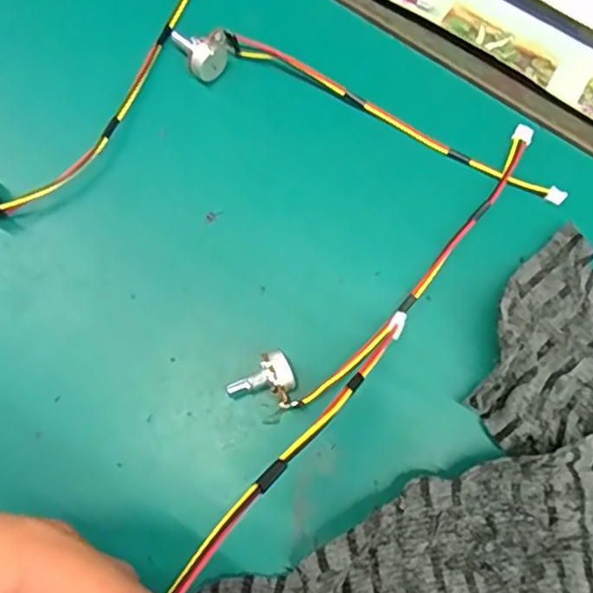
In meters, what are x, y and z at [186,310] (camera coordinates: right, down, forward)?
(-0.044, 0.005, 0.258)

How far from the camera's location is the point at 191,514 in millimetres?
240

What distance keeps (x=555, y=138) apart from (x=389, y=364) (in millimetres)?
122

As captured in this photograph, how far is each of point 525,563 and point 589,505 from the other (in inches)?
1.21

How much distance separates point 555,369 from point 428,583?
0.093 metres

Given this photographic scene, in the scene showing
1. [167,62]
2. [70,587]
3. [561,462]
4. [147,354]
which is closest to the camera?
[70,587]

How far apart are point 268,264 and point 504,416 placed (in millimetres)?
108

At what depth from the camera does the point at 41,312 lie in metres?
0.257

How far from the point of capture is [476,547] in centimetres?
23.5

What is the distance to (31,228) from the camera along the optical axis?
26.8 centimetres

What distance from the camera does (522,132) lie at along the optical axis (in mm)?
272

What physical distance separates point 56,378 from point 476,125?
22.1 cm

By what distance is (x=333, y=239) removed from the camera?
10.41 inches

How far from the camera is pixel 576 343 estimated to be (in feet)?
0.813

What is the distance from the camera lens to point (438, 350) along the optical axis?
10.14 inches

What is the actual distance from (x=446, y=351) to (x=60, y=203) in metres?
0.170

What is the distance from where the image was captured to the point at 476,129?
12.21 inches

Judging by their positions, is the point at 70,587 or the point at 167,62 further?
the point at 167,62

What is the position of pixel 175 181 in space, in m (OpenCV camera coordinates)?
(-0.051, -0.049, 0.272)

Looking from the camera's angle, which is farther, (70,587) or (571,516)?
(571,516)

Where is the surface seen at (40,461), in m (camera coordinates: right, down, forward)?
(-0.096, 0.062, 0.248)

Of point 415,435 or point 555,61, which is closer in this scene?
point 415,435

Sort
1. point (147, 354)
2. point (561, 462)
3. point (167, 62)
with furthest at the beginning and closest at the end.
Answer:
point (167, 62)
point (147, 354)
point (561, 462)
